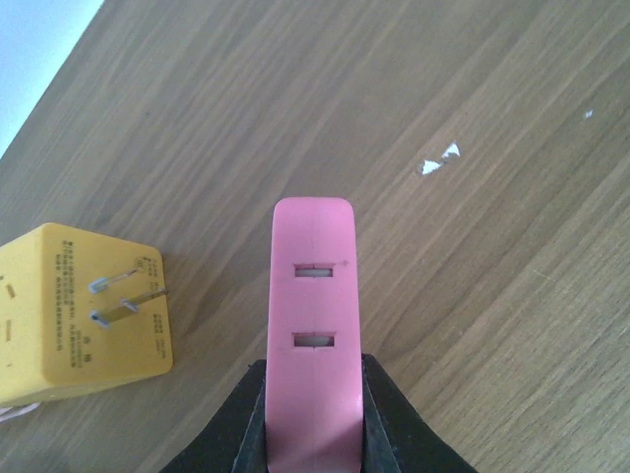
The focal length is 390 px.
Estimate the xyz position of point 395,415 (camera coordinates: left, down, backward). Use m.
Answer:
(-0.013, 0.030, -0.065)

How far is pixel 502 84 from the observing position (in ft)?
0.47

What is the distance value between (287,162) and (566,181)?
10.7 centimetres

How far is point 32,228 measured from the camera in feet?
0.80

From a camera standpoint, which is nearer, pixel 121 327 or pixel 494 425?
pixel 494 425

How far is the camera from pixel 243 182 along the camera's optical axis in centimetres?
18.2

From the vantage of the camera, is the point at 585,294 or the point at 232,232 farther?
the point at 232,232

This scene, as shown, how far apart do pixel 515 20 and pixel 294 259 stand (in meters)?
0.14

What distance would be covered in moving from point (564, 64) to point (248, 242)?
13.8 cm

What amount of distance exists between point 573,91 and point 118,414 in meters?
0.23

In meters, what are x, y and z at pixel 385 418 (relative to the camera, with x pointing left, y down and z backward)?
(-0.012, 0.030, -0.064)

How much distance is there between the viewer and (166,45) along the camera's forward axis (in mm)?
228

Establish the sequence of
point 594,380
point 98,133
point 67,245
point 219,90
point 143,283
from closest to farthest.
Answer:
point 594,380 → point 67,245 → point 143,283 → point 219,90 → point 98,133

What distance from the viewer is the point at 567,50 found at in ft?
0.45

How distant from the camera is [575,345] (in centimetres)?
11.7

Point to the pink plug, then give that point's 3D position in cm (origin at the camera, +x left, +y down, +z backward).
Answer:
(313, 328), at (0.0, 1.7, -7.1)

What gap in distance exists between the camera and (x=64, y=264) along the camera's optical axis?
14.3 centimetres

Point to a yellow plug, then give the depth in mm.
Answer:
(81, 312), 142 mm

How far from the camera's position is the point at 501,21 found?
0.488 feet
